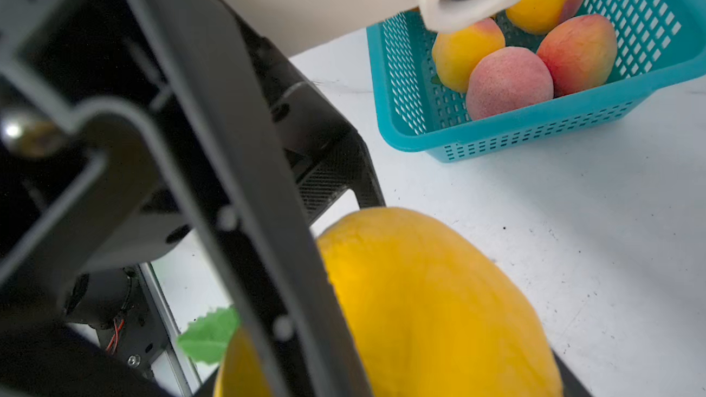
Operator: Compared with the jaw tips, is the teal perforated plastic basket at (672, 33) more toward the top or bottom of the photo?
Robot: The teal perforated plastic basket at (672, 33) is closer to the top edge than the jaw tips.
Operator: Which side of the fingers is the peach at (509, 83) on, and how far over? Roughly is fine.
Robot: About 11 cm to the right, I think.
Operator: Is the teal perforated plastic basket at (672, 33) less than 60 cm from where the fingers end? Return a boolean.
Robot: True
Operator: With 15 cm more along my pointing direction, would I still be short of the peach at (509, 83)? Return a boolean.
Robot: True
